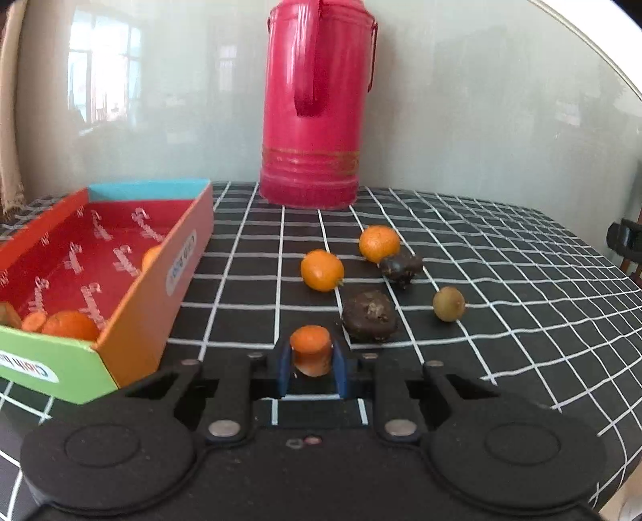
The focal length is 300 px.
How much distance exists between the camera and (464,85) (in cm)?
43.0

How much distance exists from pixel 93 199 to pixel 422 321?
0.360 m

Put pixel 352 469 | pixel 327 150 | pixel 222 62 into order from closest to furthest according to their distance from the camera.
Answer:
pixel 352 469 → pixel 327 150 → pixel 222 62

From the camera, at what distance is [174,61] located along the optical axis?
373 millimetres

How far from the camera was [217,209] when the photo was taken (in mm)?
367

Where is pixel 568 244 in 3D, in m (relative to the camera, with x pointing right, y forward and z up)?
(0.462, 0.397, 0.050)

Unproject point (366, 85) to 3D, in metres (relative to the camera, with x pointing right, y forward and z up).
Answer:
(0.068, 0.340, 0.250)

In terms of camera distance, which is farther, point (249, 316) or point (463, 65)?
point (463, 65)

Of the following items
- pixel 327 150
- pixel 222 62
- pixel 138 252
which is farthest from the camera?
pixel 222 62

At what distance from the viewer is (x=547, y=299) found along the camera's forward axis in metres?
0.245

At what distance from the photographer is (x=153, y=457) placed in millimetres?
45

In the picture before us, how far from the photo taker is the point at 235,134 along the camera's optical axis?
1.498 ft

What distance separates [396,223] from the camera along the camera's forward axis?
1.214 feet

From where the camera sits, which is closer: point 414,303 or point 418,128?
point 414,303

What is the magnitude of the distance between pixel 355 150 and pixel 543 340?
0.323m

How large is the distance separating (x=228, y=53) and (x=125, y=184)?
0.295 meters

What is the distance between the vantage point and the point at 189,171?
0.478 meters

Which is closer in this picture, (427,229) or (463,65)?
(427,229)

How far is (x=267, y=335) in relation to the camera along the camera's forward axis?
0.614 ft

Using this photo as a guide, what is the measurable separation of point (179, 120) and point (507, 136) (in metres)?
0.637

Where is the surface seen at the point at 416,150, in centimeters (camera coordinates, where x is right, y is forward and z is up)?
(18.5, 49.4, 22.2)

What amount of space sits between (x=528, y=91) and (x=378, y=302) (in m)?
0.631

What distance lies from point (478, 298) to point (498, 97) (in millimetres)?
480
